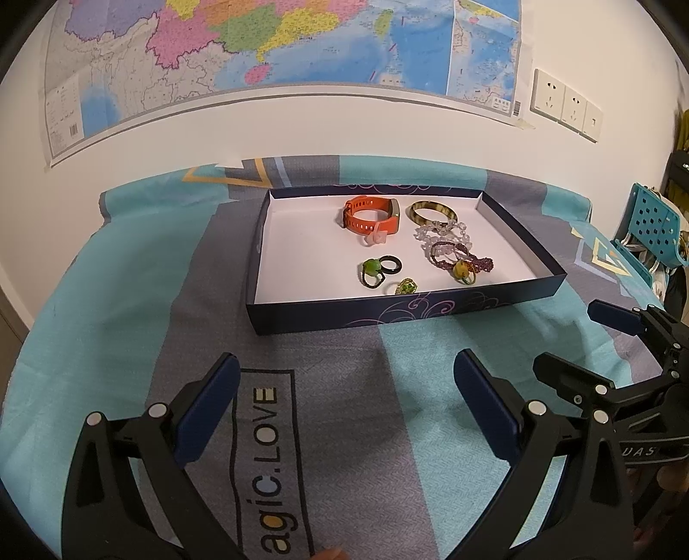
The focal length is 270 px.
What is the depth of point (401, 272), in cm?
23.7
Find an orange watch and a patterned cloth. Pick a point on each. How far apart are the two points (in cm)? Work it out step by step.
Orange watch: at (360, 226), depth ≈ 26.8 cm
Patterned cloth: at (350, 428), depth ≈ 13.5 cm
Gap across the image ≈ 14.0 cm
Depth gap = 26.8 - 13.5 = 13.3 cm
Straight-line distance = sqrt(gap across the image^2 + depth gap^2) = sqrt(14.0^2 + 13.3^2) = 19.3 cm
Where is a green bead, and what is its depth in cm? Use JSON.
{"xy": [371, 267], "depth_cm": 22.5}
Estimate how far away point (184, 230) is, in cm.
27.8
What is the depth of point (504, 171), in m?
0.399
